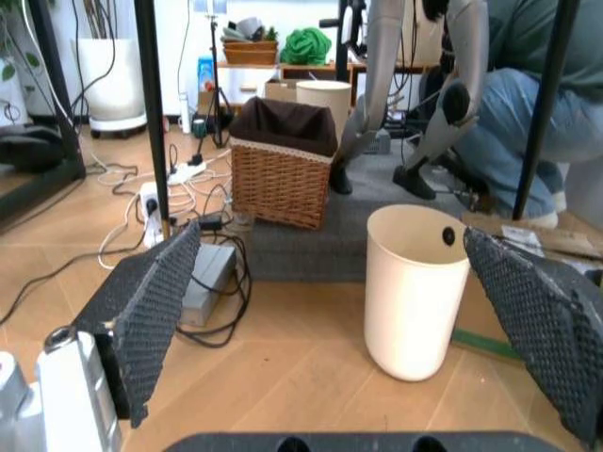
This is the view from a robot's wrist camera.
Input: Would the plain cream bin make it through a 0.5 meters-wide passage? Return a boolean.
Output: true
Input: how far away is the plain cream bin from the camera in this shot
Output: 0.594 meters
